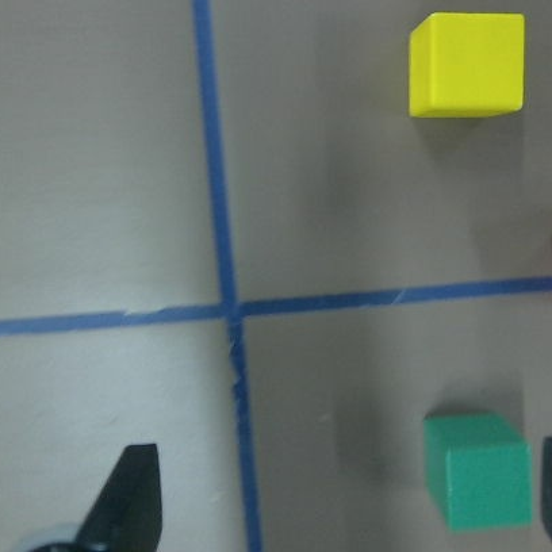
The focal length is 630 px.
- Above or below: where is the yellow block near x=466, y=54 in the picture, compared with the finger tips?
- Above
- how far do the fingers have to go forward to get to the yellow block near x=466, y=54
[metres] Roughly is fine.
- 0.18 metres
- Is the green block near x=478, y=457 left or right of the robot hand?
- Right
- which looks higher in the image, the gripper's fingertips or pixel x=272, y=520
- The gripper's fingertips
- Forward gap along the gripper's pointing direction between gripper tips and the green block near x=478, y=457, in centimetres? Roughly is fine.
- 18 centimetres
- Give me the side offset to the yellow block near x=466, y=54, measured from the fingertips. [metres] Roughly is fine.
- 0.07 metres right
